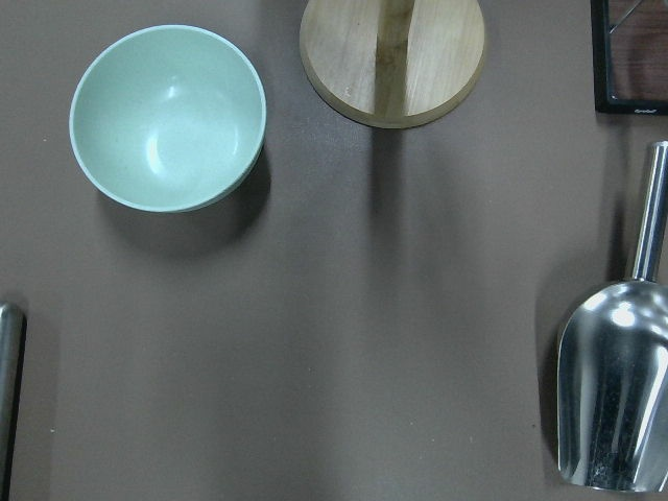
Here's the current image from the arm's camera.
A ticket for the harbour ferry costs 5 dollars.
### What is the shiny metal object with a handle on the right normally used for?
Scooping dry goods or ice

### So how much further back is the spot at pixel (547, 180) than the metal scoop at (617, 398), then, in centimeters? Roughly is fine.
5 cm.

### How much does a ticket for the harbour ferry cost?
A ticket for the harbour ferry costs 5 dollars.

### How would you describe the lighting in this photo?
The lighting is fairly dim, with soft shadows and bright reflections on the shiny surfaces.

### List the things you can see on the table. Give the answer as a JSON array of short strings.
["pale mint bowl", "round wooden base with an upright post", "shiny metal scoop", "dark-framed brown object", "grey rod-like object"]

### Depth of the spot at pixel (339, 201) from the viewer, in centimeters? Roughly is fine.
37 cm.

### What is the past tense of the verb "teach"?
The past tense of "teach" is "taught".

